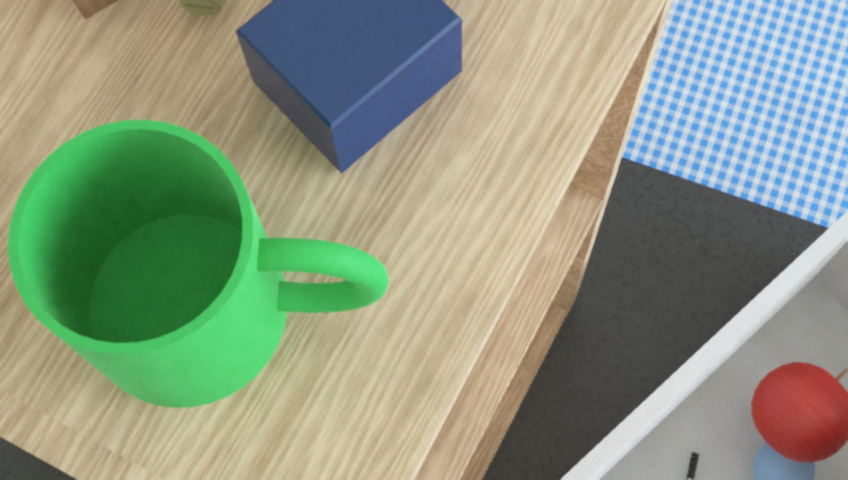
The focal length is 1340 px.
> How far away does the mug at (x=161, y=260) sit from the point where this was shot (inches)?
18.0
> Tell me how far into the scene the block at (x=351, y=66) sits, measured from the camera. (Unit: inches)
17.1
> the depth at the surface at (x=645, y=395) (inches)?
36.6
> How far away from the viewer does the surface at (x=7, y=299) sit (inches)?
18.0
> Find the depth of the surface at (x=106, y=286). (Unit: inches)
17.9
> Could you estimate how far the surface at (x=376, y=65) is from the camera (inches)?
17.1
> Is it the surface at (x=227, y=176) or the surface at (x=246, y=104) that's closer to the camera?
surface at (x=227, y=176)
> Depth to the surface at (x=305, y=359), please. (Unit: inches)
17.7
